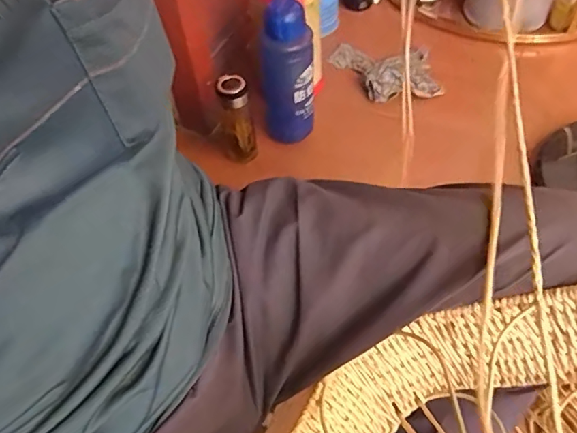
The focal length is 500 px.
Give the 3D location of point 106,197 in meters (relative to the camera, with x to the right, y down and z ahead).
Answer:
(-0.116, -0.012, 0.321)

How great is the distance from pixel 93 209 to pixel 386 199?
0.235 meters

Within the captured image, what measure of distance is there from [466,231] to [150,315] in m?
0.242

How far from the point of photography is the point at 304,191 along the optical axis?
0.455 m

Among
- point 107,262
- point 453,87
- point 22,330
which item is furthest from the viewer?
point 453,87

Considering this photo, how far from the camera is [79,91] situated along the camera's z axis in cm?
26.7

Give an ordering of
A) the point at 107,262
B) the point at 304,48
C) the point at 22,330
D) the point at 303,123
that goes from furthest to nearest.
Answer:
1. the point at 303,123
2. the point at 304,48
3. the point at 107,262
4. the point at 22,330

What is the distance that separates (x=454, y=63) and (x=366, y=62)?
25.5cm

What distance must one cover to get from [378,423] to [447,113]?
918 mm

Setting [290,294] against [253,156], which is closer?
[290,294]

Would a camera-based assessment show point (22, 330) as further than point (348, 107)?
No

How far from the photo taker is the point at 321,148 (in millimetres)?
1092

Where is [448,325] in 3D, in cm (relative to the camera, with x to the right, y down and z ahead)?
(13.5, 9.2, 42.3)

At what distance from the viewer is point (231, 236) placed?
438 mm

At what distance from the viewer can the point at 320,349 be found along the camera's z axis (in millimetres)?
432

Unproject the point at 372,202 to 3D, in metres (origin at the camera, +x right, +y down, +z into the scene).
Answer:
(0.072, -0.012, 0.431)

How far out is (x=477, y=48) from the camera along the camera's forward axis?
1.279 metres

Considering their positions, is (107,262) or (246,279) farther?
(246,279)

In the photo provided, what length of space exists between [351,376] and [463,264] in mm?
146

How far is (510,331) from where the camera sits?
40.6 centimetres

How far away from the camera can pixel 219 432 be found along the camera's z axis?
0.388m

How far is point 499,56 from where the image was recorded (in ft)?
4.142

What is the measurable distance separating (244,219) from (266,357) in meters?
0.120
